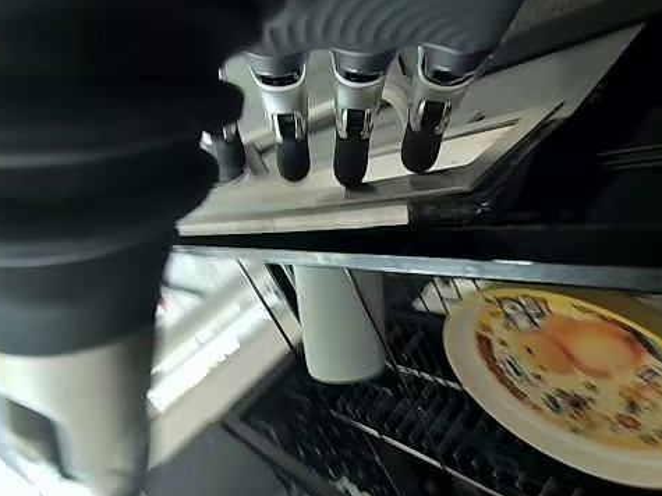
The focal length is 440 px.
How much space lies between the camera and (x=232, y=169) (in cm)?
19.7

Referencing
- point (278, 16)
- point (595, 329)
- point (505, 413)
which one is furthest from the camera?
point (505, 413)

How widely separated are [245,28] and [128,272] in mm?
38

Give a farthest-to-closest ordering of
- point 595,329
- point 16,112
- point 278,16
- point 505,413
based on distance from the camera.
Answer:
point 505,413
point 595,329
point 278,16
point 16,112

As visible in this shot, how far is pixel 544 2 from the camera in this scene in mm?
665

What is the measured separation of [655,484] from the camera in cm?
31.5

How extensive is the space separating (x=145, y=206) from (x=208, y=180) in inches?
0.49

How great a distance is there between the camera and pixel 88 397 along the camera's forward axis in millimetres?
66

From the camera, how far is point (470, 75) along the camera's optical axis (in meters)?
0.12

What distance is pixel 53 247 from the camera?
5.2cm

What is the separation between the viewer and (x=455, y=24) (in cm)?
8.6

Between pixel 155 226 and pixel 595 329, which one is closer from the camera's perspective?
pixel 155 226

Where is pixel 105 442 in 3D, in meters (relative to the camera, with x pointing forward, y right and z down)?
(0.071, -0.037, 0.032)

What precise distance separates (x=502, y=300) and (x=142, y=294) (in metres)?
0.31

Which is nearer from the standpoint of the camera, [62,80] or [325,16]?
[62,80]

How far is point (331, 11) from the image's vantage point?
77mm

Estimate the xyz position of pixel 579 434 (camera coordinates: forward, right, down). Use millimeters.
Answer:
(360, 197, 149)

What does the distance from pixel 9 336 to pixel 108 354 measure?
13 mm

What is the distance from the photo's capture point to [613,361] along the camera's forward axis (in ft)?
1.00

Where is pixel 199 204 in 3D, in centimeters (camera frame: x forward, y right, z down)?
(6.8, -2.0, -0.7)

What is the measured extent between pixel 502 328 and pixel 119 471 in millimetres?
323

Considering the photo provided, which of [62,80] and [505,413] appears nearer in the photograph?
[62,80]
